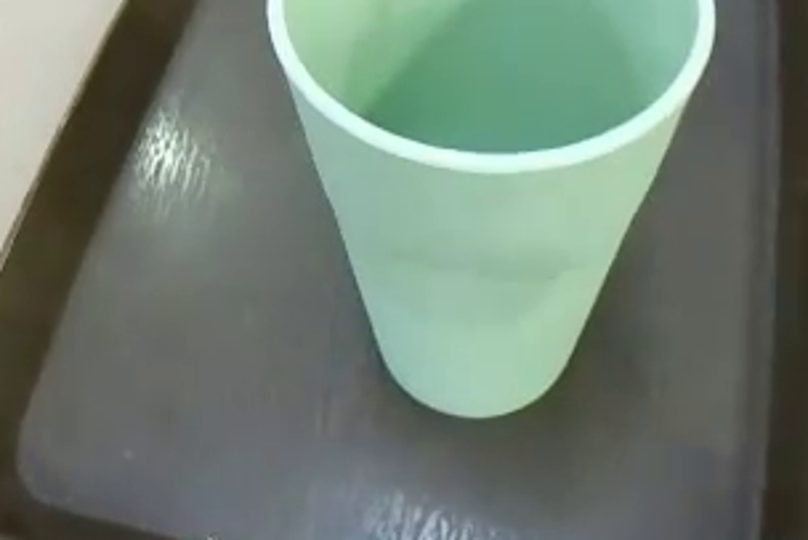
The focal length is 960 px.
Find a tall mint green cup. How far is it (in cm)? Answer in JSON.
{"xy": [490, 22], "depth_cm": 24.2}
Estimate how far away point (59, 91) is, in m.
0.377
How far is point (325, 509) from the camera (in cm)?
29.5
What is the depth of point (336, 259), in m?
0.337
